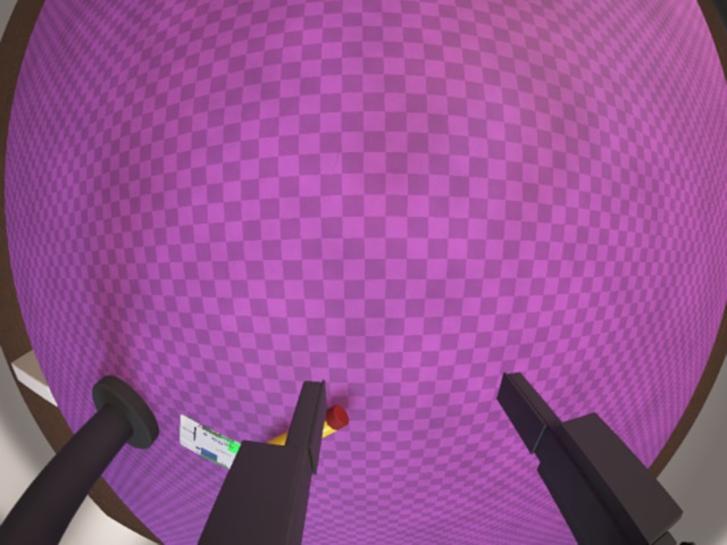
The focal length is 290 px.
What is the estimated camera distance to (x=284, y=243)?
16.8cm

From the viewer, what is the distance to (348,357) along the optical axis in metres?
0.186

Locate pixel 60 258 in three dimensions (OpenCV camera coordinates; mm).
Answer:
(-307, -14, 172)

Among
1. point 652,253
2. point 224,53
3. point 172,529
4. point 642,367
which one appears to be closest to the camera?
point 224,53

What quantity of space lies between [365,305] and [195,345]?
5.28 inches

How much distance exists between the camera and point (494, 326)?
180mm

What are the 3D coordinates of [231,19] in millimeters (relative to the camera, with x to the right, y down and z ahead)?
(-93, -177, 129)

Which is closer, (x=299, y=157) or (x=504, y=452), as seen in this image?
(x=299, y=157)

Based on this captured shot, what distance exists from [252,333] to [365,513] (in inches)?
9.75

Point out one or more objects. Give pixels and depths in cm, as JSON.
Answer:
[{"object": "card", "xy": [207, 442], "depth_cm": 21.4}]

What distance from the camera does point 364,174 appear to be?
158 millimetres

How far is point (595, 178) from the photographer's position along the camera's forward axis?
0.153 meters

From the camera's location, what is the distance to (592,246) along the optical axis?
165 millimetres

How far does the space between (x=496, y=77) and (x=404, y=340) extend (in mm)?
184

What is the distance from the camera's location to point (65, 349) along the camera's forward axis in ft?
0.655

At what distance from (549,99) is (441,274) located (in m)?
0.146

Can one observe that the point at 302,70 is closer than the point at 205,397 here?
Yes

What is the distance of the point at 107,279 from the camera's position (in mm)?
176
